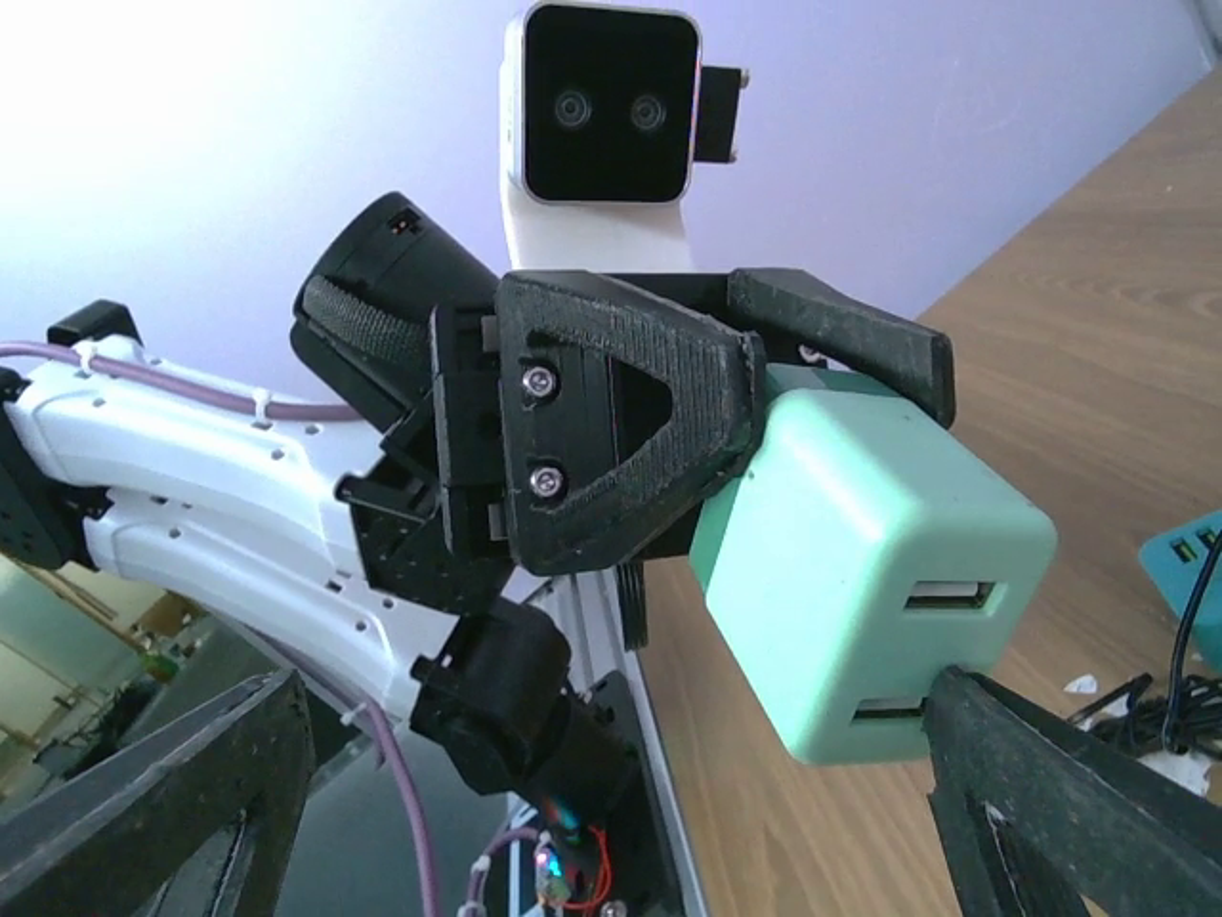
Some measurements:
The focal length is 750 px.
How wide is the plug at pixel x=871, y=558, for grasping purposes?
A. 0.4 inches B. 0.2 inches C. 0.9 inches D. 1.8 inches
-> D.
